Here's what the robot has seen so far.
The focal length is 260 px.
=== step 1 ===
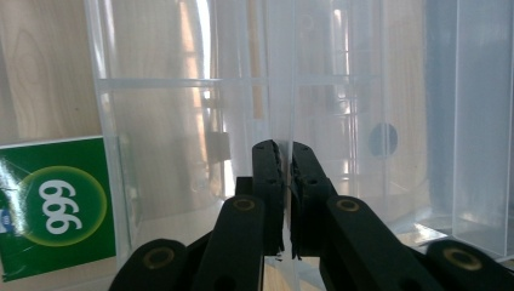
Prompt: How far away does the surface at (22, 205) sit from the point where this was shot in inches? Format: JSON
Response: {"value_in": 6.5}

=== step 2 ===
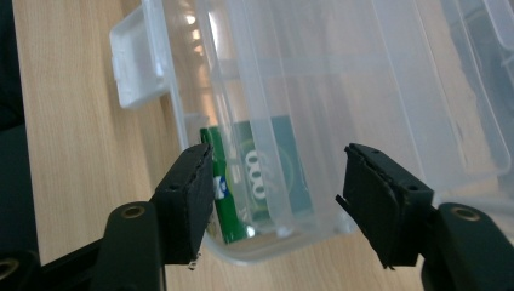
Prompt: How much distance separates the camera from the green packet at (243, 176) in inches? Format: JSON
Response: {"value_in": 7.5}

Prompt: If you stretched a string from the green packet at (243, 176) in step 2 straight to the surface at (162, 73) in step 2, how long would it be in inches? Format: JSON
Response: {"value_in": 3.5}

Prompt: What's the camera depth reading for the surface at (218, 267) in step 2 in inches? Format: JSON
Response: {"value_in": 10.0}

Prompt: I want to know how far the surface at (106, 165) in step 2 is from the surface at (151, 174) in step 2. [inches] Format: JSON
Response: {"value_in": 1.5}

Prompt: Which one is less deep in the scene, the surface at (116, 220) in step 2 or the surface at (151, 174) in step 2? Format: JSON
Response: {"value": "surface at (116, 220) in step 2"}

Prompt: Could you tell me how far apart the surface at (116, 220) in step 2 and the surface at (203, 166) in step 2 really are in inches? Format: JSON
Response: {"value_in": 1.2}

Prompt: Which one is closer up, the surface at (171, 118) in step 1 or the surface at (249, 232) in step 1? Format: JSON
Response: {"value": "surface at (249, 232) in step 1"}

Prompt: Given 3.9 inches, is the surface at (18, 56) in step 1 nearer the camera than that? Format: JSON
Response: {"value": false}

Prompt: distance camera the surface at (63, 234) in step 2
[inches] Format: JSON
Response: {"value_in": 8.3}

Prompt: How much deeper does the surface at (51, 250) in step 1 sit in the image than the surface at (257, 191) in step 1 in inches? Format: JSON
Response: {"value_in": 3.5}

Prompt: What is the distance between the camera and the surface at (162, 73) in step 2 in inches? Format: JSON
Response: {"value_in": 6.7}

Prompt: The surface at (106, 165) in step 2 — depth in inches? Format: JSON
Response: {"value_in": 9.2}

